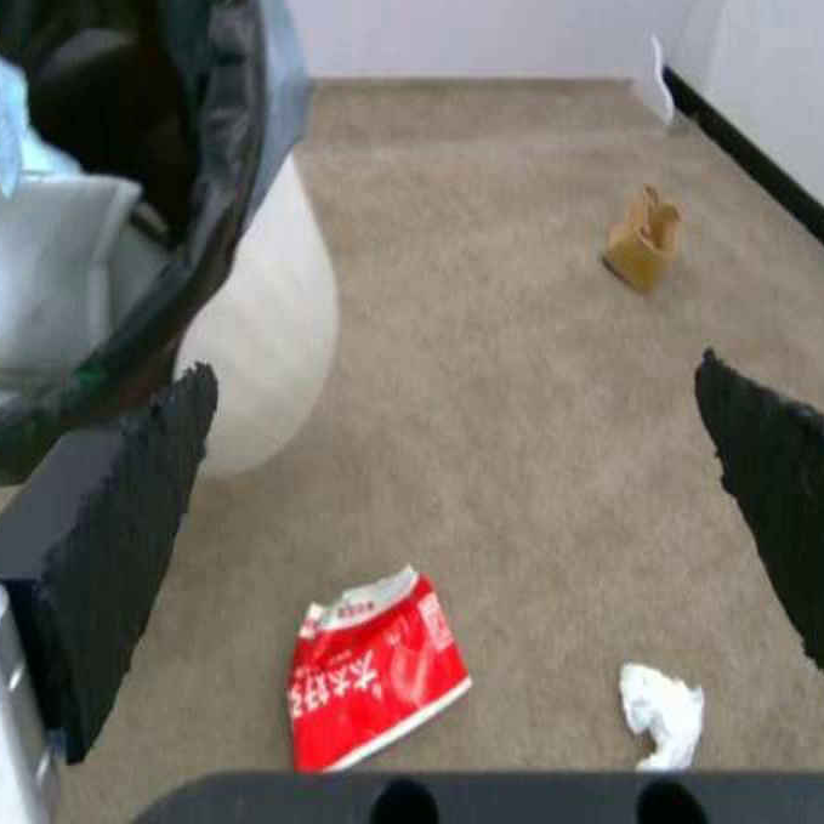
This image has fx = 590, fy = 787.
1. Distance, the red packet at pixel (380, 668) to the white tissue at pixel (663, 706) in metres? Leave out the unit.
0.267
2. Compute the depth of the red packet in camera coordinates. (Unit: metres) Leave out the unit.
0.504
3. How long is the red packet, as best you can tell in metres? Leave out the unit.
0.151
